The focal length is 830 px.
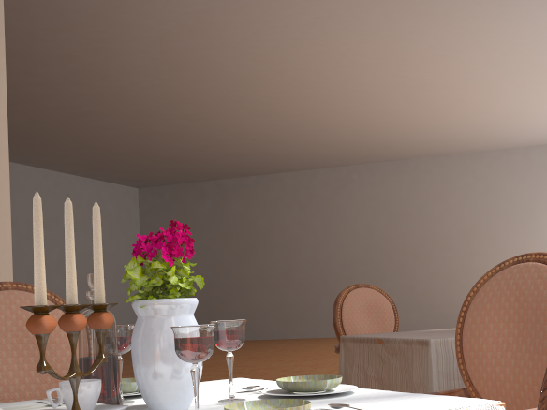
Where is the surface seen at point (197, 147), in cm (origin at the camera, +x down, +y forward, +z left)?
(-112, 1655, 150)

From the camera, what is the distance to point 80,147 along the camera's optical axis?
16082 mm

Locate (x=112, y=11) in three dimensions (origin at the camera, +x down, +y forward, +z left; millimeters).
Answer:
(-2025, 9006, 1685)

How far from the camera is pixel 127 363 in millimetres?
13344

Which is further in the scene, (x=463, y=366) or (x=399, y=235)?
(x=399, y=235)

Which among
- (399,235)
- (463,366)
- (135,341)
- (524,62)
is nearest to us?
(135,341)

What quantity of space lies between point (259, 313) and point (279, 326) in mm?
601

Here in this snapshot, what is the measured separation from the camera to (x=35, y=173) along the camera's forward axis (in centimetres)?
1796

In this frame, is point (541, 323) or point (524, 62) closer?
point (541, 323)

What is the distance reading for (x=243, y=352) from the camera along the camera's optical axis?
1492 cm

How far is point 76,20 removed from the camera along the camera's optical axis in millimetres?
9219

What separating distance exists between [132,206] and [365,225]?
6123mm

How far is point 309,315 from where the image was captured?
19.5 m

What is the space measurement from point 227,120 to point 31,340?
1234 centimetres

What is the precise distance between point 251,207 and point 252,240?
802mm

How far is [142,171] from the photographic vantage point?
1915cm

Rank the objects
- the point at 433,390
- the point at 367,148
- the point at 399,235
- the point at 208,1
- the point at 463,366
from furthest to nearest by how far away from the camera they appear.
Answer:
the point at 399,235, the point at 367,148, the point at 208,1, the point at 433,390, the point at 463,366

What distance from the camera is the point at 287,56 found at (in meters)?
10.8

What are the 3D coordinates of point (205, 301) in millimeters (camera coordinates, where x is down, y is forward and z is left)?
(2416, 20635, 1689)

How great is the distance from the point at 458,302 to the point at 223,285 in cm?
582

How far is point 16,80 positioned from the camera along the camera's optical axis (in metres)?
11.5

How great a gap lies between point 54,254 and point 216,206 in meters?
4.31

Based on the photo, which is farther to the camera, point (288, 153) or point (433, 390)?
point (288, 153)
